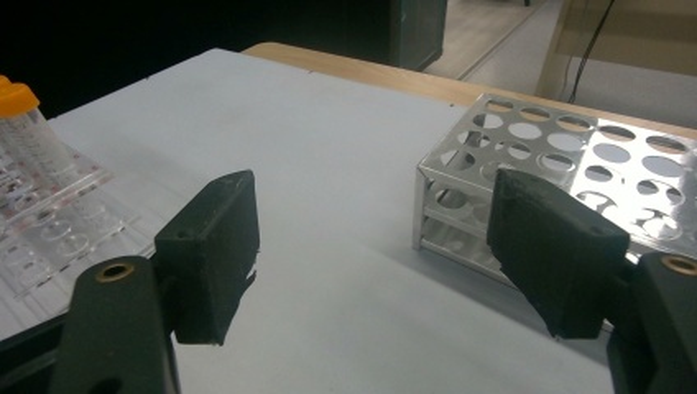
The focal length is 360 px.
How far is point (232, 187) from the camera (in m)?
0.089
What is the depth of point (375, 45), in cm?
148.6
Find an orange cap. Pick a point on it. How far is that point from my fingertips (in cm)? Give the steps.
Where the fingertips would meet: at (376, 218), depth: about 11.2 cm
Orange cap: at (18, 99), depth: about 21.2 cm
Ahead = object depth - fingertip depth = 21.2 - 11.2 = 10.0 cm
Right of the fingertips: about -20.5 cm
Down from the fingertips: about -6.5 cm
Total distance = sqrt(ahead^2 + right^2 + down^2) = sqrt(10.0^2 + (-20.5)^2 + (-6.5)^2) = 23.7 cm
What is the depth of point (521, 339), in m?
0.197
